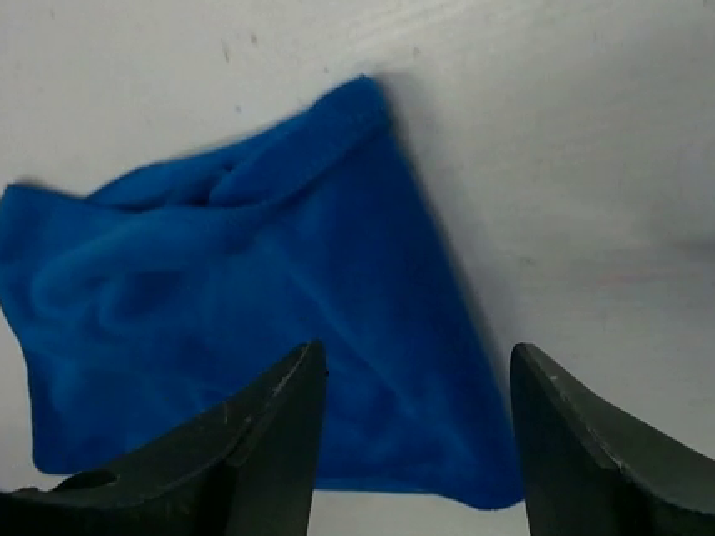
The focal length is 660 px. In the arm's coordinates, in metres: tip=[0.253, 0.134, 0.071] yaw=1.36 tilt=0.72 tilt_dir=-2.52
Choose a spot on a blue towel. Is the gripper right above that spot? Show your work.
Blue towel: pixel (154, 291)
Going straight down, the gripper lands at: (533, 266)
Gap right in the picture ≈ -0.161 m
Gap up in the picture ≈ -0.041 m
Picture right, in the arm's axes = (cos(yaw), sin(yaw)) = (cos(1.36), sin(1.36)) = (0.209, 0.978)
Picture up, in the arm's axes = (-sin(yaw), cos(yaw)) = (-0.978, 0.209)
Move = gap right × picture right + gap up × picture up = -0.161 × (0.209, 0.978) + (-0.041) × (-0.978, 0.209) = (0.006, -0.166) m
Target = tip + move = (0.253, 0.134) + (0.006, -0.166) = (0.259, -0.032) m
Distance to move = √(0.006² + (-0.166)²) = 0.166 m
Lined up (within 0.02 m)? 0.166 ≥ 0.02, so no
